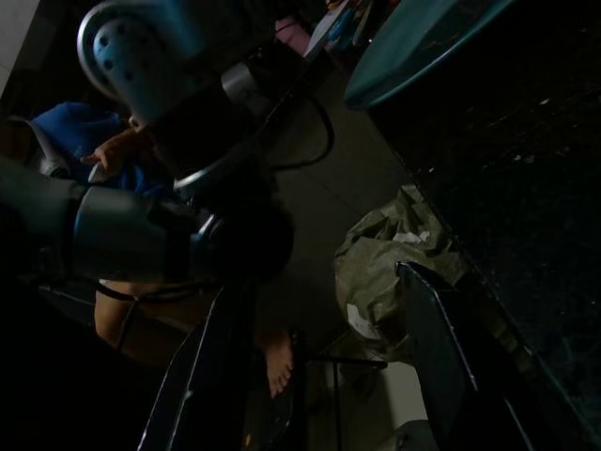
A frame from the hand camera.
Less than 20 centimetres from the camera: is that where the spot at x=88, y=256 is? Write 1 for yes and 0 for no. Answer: 0
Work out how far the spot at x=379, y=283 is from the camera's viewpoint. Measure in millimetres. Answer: 910 millimetres
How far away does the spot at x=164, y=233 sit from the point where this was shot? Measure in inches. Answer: 10.9 inches
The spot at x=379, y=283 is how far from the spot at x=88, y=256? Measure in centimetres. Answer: 74.0 centimetres
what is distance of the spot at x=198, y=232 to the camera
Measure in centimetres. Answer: 28.0 centimetres
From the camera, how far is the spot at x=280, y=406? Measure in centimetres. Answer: 98.7 centimetres
